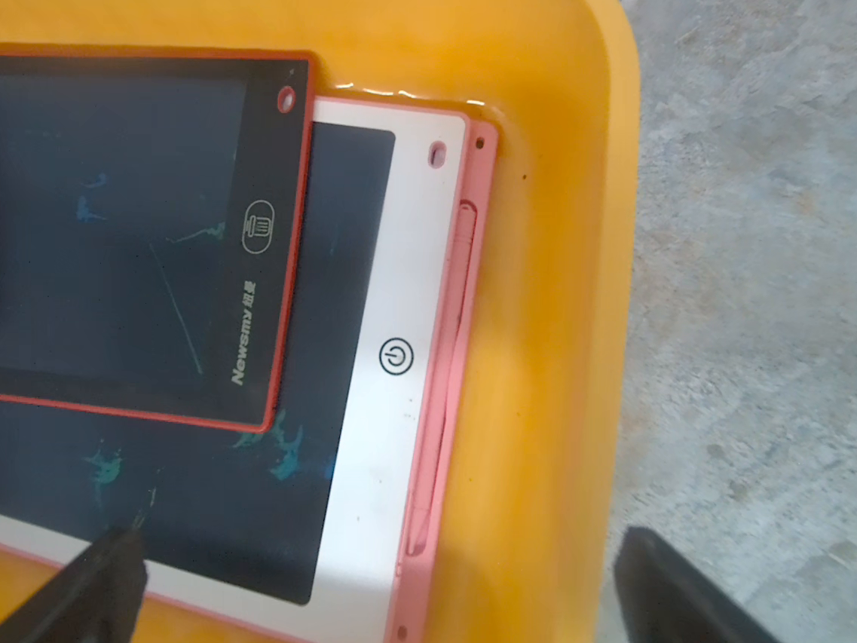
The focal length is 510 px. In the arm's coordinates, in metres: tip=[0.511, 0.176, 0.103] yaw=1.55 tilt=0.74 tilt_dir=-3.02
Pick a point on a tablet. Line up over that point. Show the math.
Tablet: at (52, 249)
Spot straight below the gripper: (424, 493)
Gap right in the image: about -0.152 m
Gap up in the image: about 0.084 m
Image right, in the arm's axes = (cos(yaw), sin(yaw)) = (cos(1.55), sin(1.55)) = (0.021, 1.000)
Image up, in the arm's axes = (-sin(yaw), cos(yaw)) = (-1.000, 0.021)
Move = gap right * image right + gap up * image up = -0.152 * (0.021, 1.000) + 0.084 * (-1.000, 0.021) = (-0.087, -0.150) m
Target = tip + move = (0.511, 0.176) + (-0.087, -0.150) = (0.424, 0.026) m
Length of the move = sqrt((-0.087)^2 + (-0.150)^2) = 0.173 m
Lined up before the move (within 0.02 m)? 0.173 >= 0.02, so no
